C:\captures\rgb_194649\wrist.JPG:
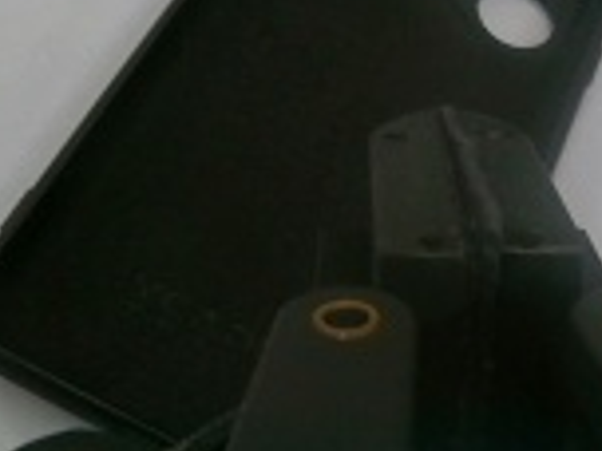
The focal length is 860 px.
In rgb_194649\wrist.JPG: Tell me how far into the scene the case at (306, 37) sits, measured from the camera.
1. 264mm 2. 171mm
2.
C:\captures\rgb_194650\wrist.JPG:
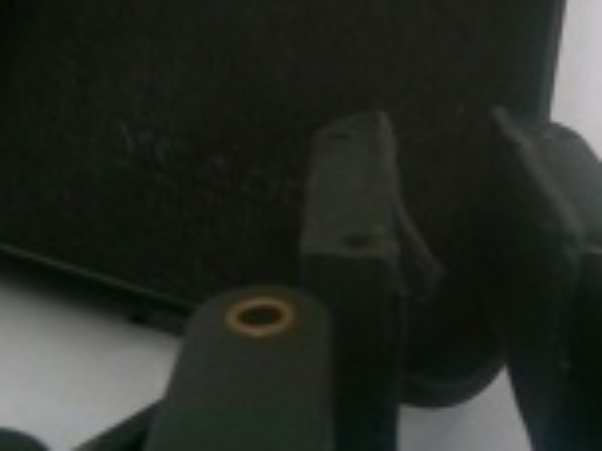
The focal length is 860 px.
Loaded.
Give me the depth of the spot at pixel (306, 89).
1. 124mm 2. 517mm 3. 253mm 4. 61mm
1.
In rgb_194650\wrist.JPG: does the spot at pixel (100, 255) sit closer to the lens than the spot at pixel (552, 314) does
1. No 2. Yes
1.
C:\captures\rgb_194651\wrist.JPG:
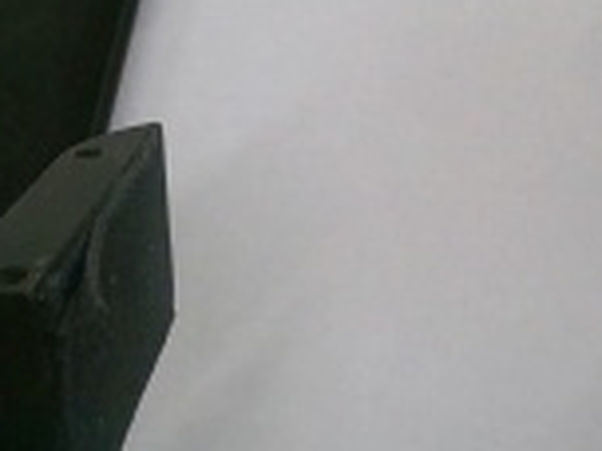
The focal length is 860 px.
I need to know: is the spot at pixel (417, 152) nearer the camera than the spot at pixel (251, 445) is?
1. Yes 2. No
2.
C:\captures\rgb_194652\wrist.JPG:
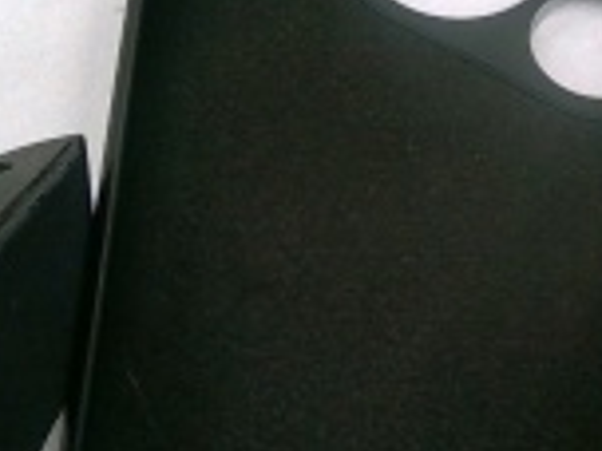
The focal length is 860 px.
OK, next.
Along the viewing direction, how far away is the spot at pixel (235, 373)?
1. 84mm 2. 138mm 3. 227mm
1.
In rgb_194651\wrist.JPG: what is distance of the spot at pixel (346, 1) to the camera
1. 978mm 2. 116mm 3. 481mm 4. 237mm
4.
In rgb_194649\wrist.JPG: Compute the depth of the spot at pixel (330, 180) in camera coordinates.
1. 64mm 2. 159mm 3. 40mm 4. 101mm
2.
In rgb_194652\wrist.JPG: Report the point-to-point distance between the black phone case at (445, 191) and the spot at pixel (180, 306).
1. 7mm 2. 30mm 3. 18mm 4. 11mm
2.
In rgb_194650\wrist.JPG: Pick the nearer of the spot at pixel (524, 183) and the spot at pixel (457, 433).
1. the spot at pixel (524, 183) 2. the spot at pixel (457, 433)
1.
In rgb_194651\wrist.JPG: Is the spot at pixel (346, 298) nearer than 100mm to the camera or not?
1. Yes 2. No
2.
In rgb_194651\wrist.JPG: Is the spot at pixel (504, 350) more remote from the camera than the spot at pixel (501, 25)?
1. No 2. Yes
1.
